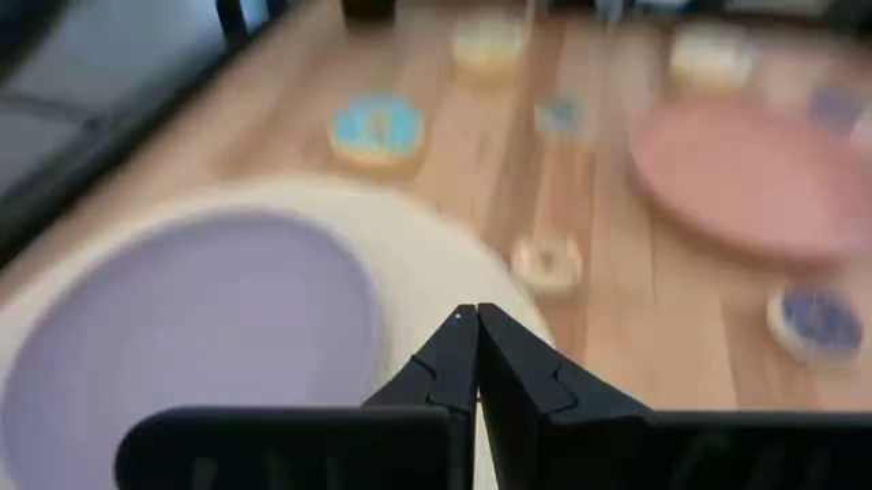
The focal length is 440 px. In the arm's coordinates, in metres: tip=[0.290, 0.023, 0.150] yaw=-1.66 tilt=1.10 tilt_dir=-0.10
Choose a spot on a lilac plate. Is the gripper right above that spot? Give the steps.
Lilac plate: pixel (191, 339)
Spot straight below the gripper: below the image
Error right in the image ~ -0.157 m
Error up in the image ~ 0.079 m
Image right, in the arm's axes = (cos(yaw), sin(yaw)) = (cos(-1.66), sin(-1.66)) = (-0.089, -0.996)
Image up, in the arm's axes = (-sin(yaw), cos(yaw)) = (0.996, -0.089)
Move = error right * image right + error up * image up = -0.157 * (-0.089, -0.996) + 0.079 * (0.996, -0.089) = (0.093, 0.149) m
Goal = tip + move = (0.290, 0.023) + (0.093, 0.149) = (0.383, 0.172) m
Distance to move = sqrt(0.093**2 + 0.149**2) = 0.176 m
Lined up (within 0.02 m)? 0.176 >= 0.02, so no
